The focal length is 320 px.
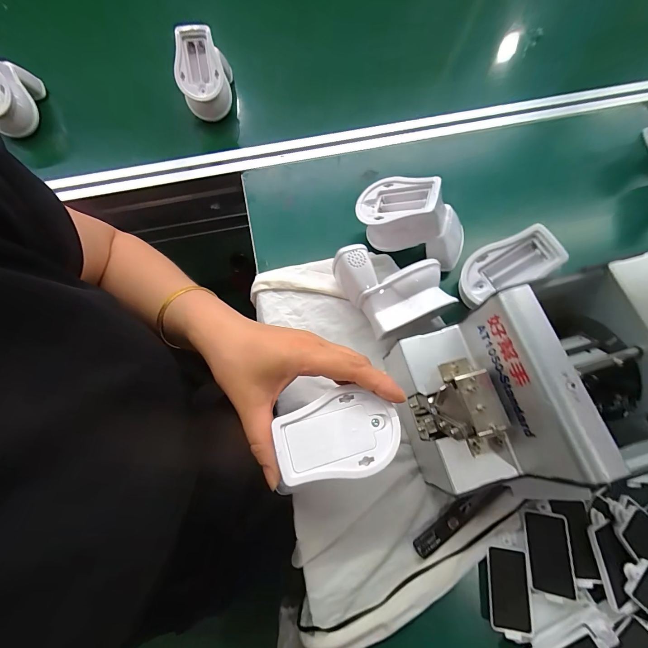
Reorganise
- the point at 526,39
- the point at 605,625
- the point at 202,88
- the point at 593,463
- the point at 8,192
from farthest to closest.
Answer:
the point at 526,39, the point at 202,88, the point at 605,625, the point at 8,192, the point at 593,463

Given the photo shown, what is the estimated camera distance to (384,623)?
254 mm

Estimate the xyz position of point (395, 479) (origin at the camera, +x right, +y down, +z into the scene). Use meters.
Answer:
(0.068, 0.149, 0.302)

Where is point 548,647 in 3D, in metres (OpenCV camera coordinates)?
(0.176, 0.254, 0.248)

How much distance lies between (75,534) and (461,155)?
0.618 meters

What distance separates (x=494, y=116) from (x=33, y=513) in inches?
24.92

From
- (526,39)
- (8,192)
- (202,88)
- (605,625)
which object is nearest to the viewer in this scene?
(8,192)

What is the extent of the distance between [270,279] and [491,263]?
0.784 ft

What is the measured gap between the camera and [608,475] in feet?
0.581

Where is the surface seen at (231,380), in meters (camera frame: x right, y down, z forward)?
(-0.067, 0.041, 0.231)

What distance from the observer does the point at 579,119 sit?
1.548ft

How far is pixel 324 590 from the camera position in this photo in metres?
0.276

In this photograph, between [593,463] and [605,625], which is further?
[605,625]

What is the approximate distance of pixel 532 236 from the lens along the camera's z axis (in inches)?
12.00

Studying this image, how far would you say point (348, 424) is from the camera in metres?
0.229

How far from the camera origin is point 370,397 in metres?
0.237

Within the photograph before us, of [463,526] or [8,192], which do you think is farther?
[463,526]

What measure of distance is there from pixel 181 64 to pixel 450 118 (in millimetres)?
377

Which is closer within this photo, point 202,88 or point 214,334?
point 214,334

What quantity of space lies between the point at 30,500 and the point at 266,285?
0.875ft

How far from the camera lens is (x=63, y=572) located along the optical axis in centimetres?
15.1

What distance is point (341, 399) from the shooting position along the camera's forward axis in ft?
0.772

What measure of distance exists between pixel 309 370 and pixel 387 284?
143 mm
